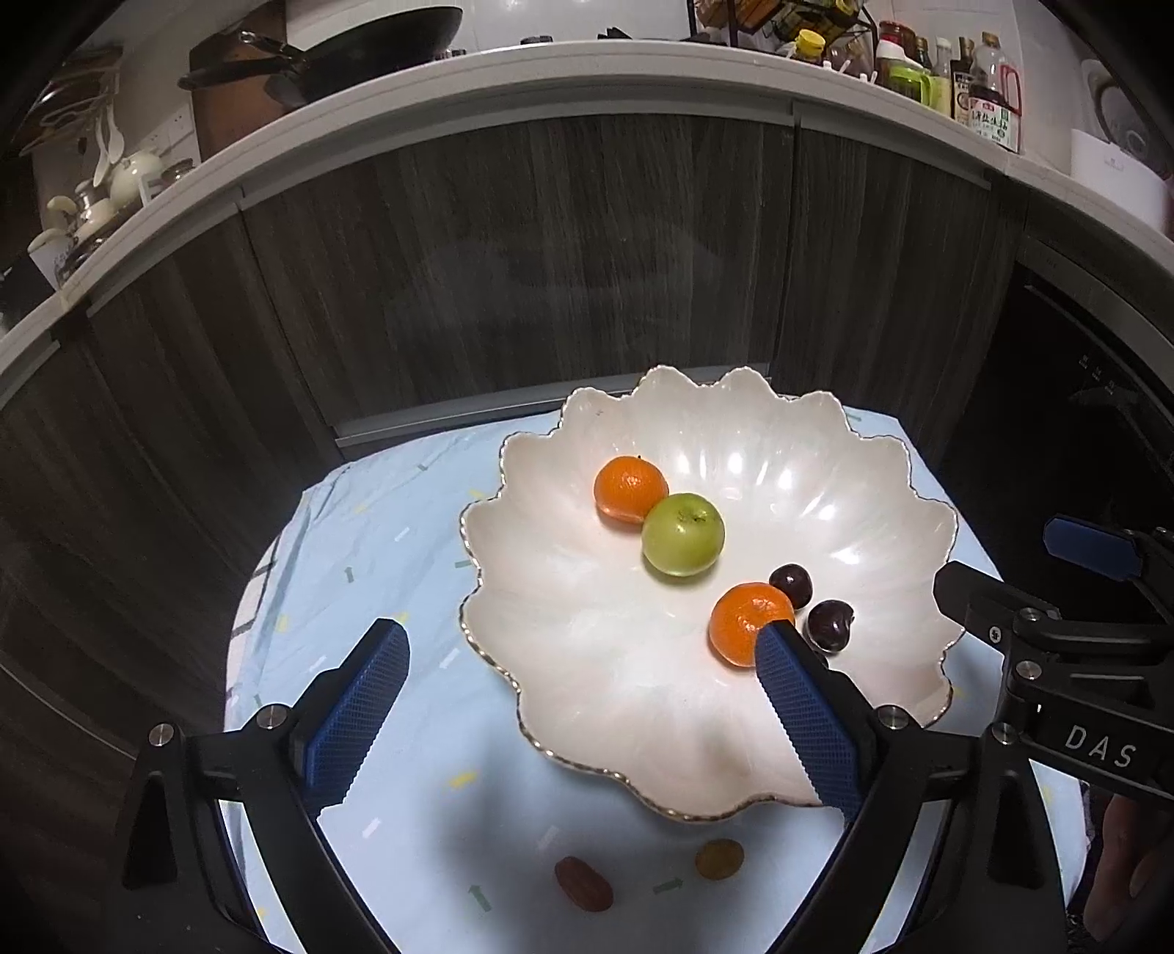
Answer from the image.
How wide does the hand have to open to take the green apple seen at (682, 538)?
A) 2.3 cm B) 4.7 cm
B)
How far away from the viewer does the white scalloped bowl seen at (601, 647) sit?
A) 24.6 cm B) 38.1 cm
A)
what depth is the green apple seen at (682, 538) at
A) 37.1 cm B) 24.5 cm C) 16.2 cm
B)
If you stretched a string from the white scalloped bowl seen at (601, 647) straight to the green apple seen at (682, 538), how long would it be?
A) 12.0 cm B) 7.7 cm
B)
